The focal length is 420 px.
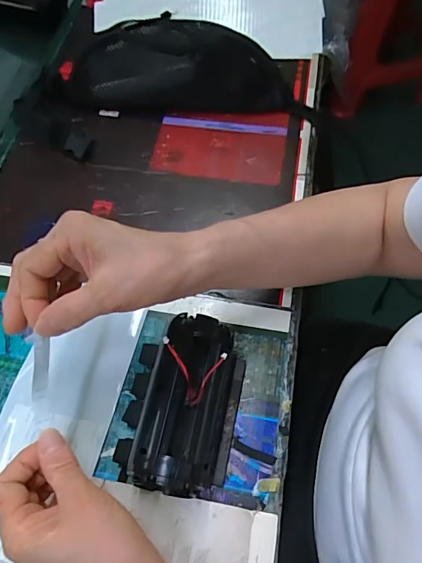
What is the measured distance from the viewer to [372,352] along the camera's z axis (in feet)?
1.551

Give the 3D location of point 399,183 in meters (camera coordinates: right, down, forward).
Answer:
(0.170, -0.087, 0.391)

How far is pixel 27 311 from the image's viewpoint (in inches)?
11.20

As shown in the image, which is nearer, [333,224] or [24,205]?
[333,224]

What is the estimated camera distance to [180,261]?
0.285 m

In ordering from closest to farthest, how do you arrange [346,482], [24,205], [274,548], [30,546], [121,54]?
[30,546], [274,548], [346,482], [24,205], [121,54]

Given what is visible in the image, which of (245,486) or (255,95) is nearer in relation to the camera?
(245,486)

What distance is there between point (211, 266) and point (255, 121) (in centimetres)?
32.8

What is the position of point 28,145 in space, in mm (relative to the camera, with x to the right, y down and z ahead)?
(-236, -174, 551)

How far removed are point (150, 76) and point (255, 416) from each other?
451 mm

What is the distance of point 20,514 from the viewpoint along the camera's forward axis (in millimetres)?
254

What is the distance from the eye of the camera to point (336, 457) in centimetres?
38.9

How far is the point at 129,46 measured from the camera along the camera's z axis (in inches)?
22.00

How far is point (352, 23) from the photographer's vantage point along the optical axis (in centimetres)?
75.3

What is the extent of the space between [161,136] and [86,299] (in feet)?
1.155

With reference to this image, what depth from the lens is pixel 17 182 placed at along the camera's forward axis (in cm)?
52.4

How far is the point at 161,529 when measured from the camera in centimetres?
32.4

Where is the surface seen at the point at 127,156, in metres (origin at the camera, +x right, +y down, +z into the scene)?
(-0.104, -0.152, 0.532)

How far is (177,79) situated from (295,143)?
0.568ft

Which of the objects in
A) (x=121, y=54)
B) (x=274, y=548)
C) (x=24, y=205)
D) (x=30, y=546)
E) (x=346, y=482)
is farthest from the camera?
(x=121, y=54)

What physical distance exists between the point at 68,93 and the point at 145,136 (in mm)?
123

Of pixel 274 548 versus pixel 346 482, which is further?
pixel 346 482

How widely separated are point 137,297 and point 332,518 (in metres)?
0.279
